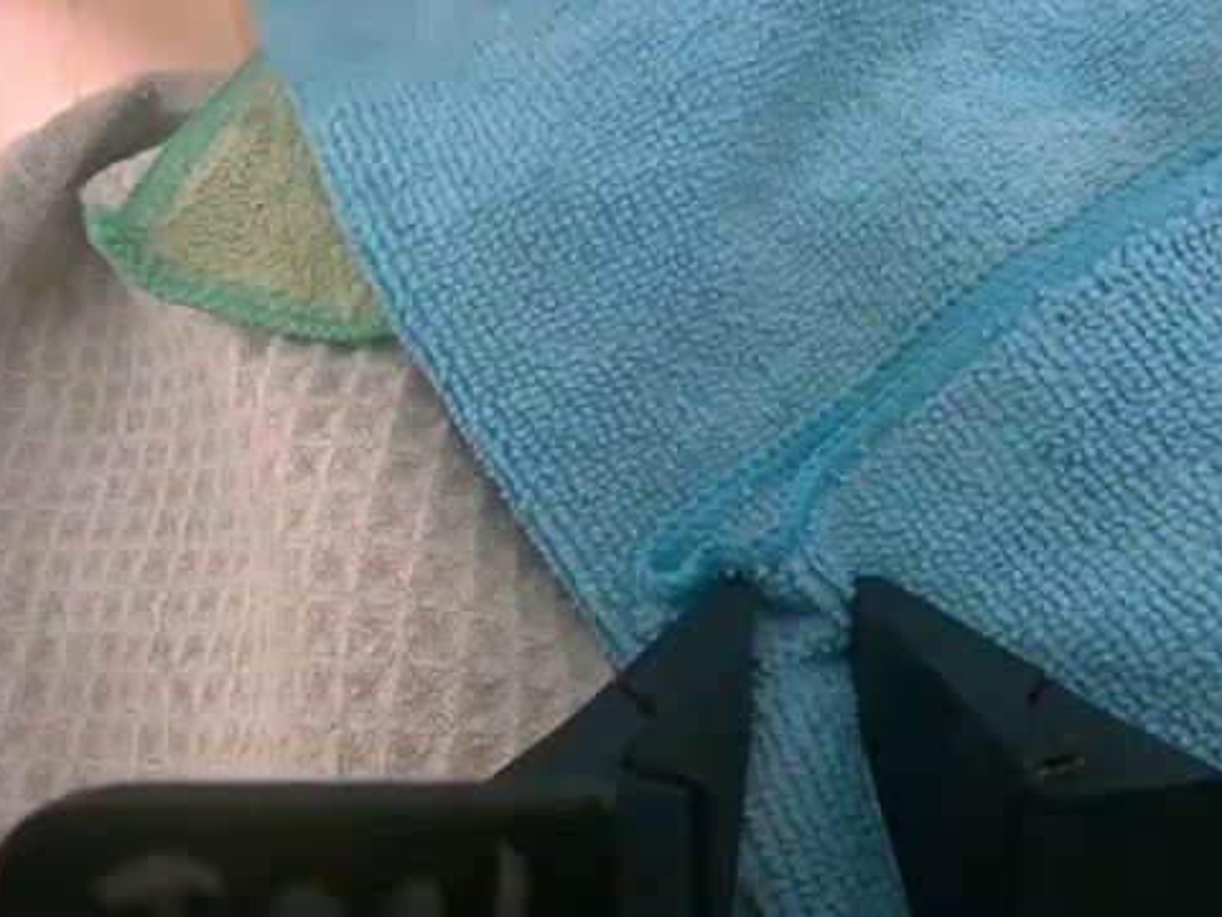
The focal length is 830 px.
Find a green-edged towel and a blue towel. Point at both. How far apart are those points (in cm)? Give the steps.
Green-edged towel: pixel (222, 240), depth ≈ 13.6 cm
Blue towel: pixel (999, 304), depth ≈ 11.3 cm
Gap across the image ≈ 12.2 cm
Depth gap = 13.6 - 11.3 = 2.3 cm
Distance = sqrt(gap across the image^2 + depth gap^2) = sqrt(12.2^2 + 2.3^2) = 12.4 cm
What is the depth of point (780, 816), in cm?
9.5
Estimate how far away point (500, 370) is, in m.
0.122
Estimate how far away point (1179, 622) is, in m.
0.095
